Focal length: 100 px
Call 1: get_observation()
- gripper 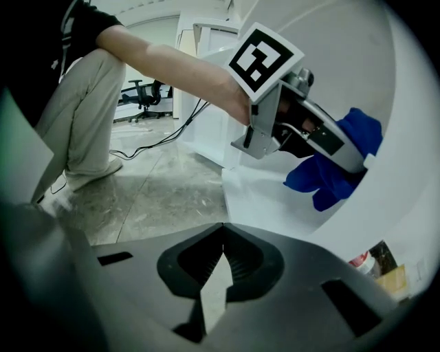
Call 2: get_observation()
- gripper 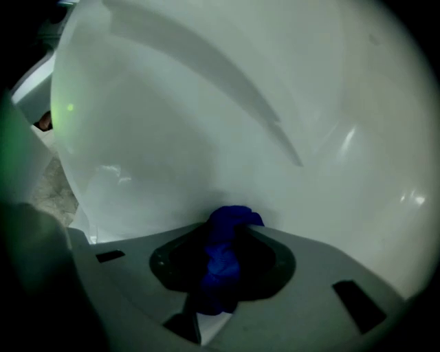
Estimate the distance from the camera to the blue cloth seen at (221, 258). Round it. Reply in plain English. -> From the viewpoint of this photo, the blue cloth seen at (221, 258) is 3 inches away.
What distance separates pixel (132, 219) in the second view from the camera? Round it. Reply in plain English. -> The photo places pixel (132, 219) in the second view at a depth of 3 inches.
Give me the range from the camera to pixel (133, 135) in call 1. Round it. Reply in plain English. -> Pixel (133, 135) in call 1 has a depth from the camera of 31 inches.
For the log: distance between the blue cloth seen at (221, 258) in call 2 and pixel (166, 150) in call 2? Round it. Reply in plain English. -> The vector from the blue cloth seen at (221, 258) in call 2 to pixel (166, 150) in call 2 has a length of 4 inches.
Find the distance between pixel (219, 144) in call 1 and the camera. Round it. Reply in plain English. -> Relative to the camera, pixel (219, 144) in call 1 sits at a depth of 14 inches.
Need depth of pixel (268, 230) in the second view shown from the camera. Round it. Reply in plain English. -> Pixel (268, 230) in the second view shown sits 3 inches from the camera.
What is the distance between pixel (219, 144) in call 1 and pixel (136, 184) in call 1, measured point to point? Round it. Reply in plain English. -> distance from pixel (219, 144) in call 1 to pixel (136, 184) in call 1 is roughly 13 inches
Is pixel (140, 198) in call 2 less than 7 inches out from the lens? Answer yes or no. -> yes
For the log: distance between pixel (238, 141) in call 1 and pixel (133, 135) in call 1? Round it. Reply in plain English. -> Taking depth into account, pixel (238, 141) in call 1 and pixel (133, 135) in call 1 are 43 inches apart.
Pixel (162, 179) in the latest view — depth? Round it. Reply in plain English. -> Pixel (162, 179) in the latest view is at a depth of 3 inches.
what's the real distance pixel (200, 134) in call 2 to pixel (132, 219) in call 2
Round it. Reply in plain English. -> Straight-line distance, pixel (200, 134) in call 2 to pixel (132, 219) in call 2: 4 inches.
